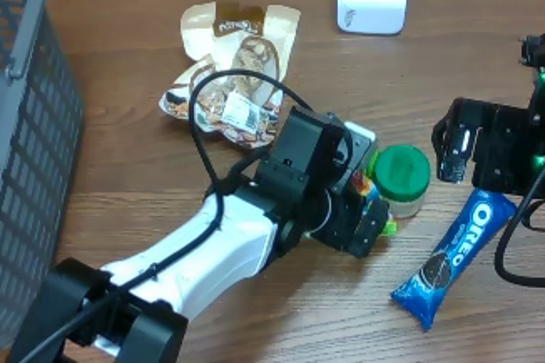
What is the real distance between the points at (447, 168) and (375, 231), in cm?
22.3
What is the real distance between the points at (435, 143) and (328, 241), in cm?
20.2
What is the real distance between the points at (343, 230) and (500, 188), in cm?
24.9
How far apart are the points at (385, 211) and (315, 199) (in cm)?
9.9
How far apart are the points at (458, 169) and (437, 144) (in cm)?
5.4
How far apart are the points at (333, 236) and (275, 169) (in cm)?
14.3
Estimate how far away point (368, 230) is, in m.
0.823
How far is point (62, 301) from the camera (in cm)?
46.9
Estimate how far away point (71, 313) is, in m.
0.467
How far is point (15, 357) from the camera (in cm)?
47.2
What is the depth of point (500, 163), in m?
0.589
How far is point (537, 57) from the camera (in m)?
0.494
